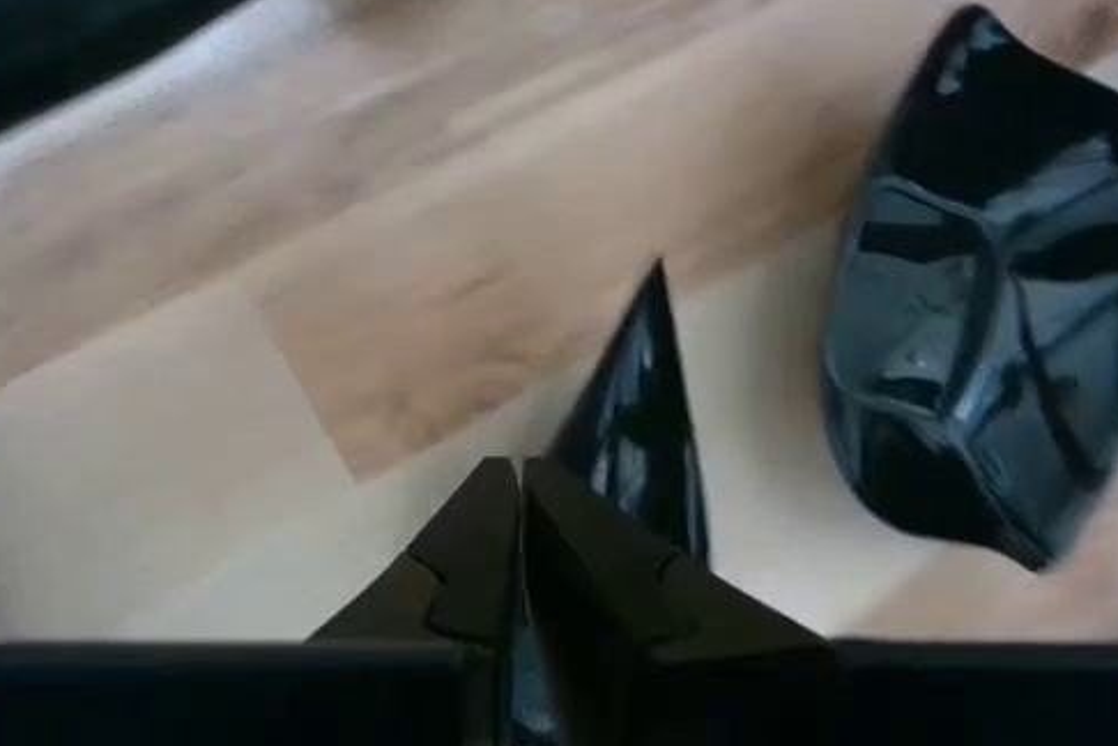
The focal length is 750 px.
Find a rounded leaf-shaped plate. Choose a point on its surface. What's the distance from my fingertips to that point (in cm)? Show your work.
Where the fingertips would meet: at (522, 497), depth ~ 11.0 cm
Rounded leaf-shaped plate: at (990, 291), depth ~ 14.4 cm
Ahead = object depth - fingertip depth = 14.4 - 11.0 = 3.4 cm
Right of the fingertips ~ 9.5 cm
Down from the fingertips ~ -3.4 cm
Distance = sqrt(ahead**2 + right**2 + down**2) = sqrt(3.4**2 + 9.5**2 + (-3.4)**2) = 10.6 cm
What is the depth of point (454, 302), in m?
0.14
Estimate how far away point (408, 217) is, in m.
0.13
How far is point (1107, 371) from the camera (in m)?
0.15
